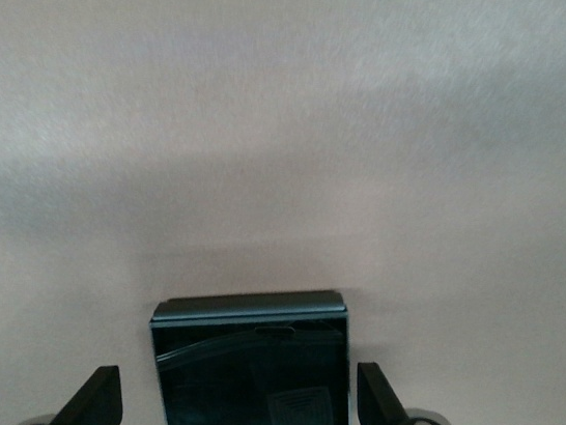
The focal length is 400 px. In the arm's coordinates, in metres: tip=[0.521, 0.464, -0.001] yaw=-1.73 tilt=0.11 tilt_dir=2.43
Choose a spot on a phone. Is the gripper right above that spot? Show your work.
Phone: pixel (254, 390)
Going straight down, the gripper lands at: (239, 371)
Gap right in the image ≈ 0.007 m
Gap up in the image ≈ 0.000 m
Image right, in the arm's axes = (cos(yaw), sin(yaw)) = (cos(-1.73), sin(-1.73)) = (-0.159, -0.987)
Image up, in the arm's axes = (-sin(yaw), cos(yaw)) = (0.987, -0.159)
Move = gap right * image right + gap up * image up = 0.007 * (-0.159, -0.987) + 0.000 * (0.987, -0.159) = (-0.001, -0.007) m
Goal = tip + move = (0.521, 0.464) + (-0.001, -0.007) = (0.520, 0.457) m
Length of the move = sqrt((-0.001)^2 + (-0.007)^2) = 0.007 m
Lined up (within 0.02 m)? 0.007 < 0.02, so yes
